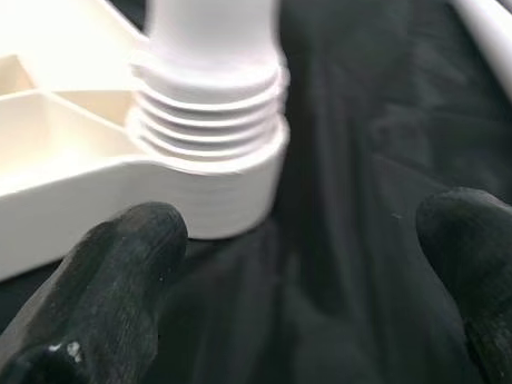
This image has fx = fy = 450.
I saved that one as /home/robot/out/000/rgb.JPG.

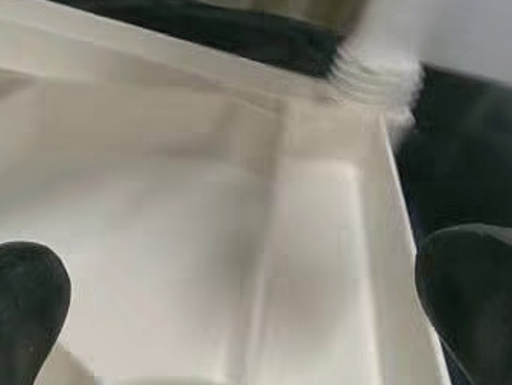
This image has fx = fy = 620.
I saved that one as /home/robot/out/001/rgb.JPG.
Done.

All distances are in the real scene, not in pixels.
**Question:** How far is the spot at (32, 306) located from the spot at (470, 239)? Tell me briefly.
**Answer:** Just about 6.5 centimetres.

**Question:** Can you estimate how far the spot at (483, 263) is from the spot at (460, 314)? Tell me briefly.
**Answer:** The distance is about 0.9 centimetres.

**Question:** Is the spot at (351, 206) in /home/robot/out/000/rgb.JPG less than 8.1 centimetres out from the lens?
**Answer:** no

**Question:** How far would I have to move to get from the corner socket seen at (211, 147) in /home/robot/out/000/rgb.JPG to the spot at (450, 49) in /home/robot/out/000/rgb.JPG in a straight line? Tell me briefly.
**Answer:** Straight line: 26.4 centimetres.

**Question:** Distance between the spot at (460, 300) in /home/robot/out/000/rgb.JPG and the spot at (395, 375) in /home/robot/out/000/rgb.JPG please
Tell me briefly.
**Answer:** Somewhere around 6.4 centimetres.

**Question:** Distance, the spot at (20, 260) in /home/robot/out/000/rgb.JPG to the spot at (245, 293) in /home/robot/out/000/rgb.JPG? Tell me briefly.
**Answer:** approx 7.4 centimetres

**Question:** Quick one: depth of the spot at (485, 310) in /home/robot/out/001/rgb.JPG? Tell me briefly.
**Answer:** The spot at (485, 310) in /home/robot/out/001/rgb.JPG sits about 8.7 centimetres away.

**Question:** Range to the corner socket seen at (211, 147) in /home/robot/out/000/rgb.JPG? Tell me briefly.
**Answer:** It's roughly 14.4 centimetres from the lens.

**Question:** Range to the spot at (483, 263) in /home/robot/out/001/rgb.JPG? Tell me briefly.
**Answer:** About 9.0 centimetres.

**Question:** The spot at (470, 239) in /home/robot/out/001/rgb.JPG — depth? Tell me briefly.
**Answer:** I'd estimate 9.5 centimetres.

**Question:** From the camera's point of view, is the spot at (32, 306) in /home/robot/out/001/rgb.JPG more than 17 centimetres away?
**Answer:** no

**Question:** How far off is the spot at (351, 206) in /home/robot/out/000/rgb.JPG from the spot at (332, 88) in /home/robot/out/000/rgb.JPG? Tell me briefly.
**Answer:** Best guess: 10.3 centimetres.

